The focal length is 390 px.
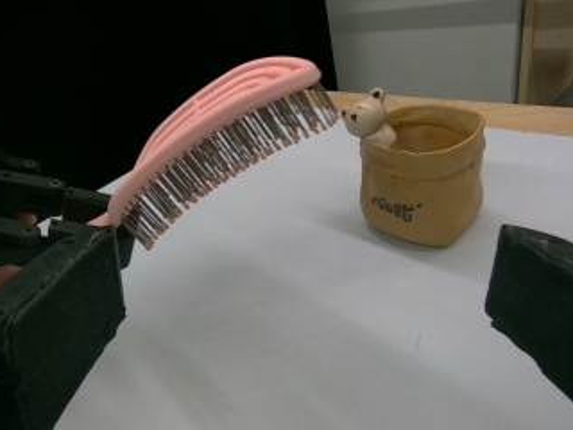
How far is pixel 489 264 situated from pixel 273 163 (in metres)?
0.250

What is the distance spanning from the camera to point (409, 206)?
10.22 inches

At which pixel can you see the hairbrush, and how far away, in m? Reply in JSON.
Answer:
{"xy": [215, 135], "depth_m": 0.179}

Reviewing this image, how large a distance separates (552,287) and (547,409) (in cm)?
14.2

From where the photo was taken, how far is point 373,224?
0.976 ft

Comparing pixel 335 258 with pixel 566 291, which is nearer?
pixel 566 291

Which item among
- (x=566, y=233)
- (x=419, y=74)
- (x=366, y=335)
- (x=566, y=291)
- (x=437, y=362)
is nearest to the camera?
(x=566, y=291)

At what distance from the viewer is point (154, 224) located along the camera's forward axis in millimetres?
195

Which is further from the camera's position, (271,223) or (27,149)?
(27,149)

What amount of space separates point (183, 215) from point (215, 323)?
0.156m

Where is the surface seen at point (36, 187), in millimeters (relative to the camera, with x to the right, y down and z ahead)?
(-134, -15, 202)

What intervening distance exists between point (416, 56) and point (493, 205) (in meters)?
1.352

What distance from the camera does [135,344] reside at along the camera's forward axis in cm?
27.2

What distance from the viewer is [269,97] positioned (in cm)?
16.8

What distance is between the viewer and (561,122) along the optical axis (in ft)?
1.301

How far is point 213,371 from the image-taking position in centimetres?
23.9

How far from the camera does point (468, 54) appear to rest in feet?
4.406

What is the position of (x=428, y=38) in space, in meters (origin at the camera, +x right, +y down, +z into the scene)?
(0.506, -0.629, 1.405)

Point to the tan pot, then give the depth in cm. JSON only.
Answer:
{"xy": [423, 172], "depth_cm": 24.0}
